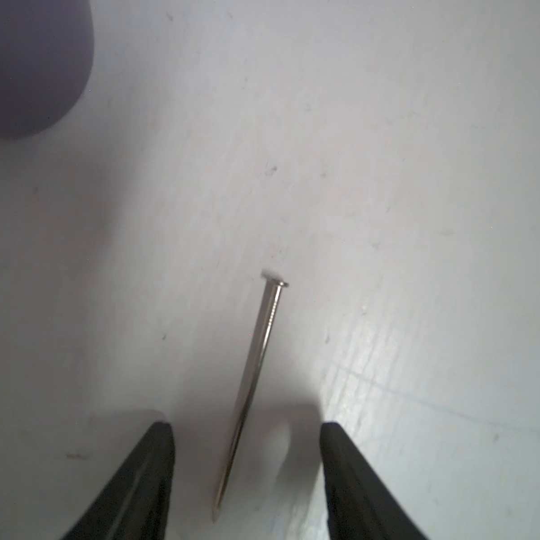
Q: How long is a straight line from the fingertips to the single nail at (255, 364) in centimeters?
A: 2.0 cm.
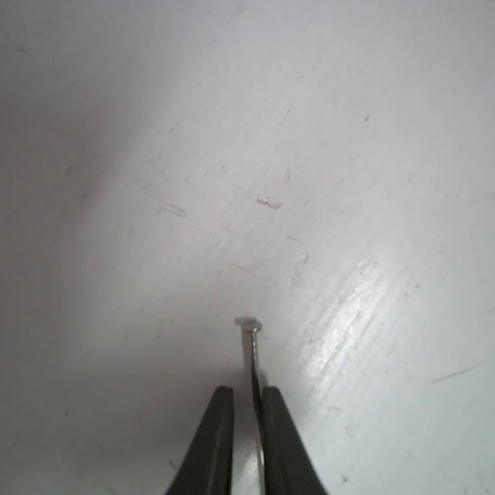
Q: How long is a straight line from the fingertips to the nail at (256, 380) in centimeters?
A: 1.6 cm.
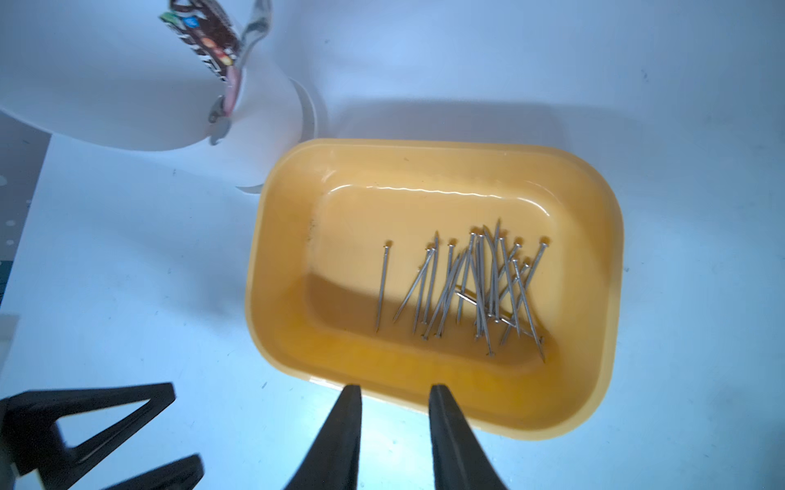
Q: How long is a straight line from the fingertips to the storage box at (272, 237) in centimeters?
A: 16.8 cm.
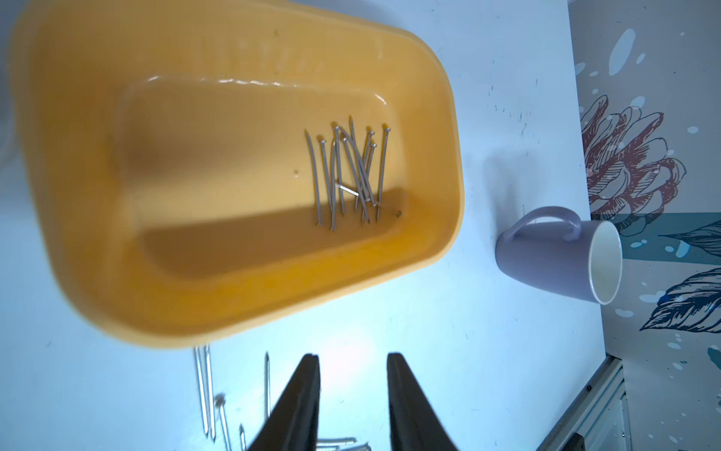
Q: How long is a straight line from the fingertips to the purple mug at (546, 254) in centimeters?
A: 27.6 cm.
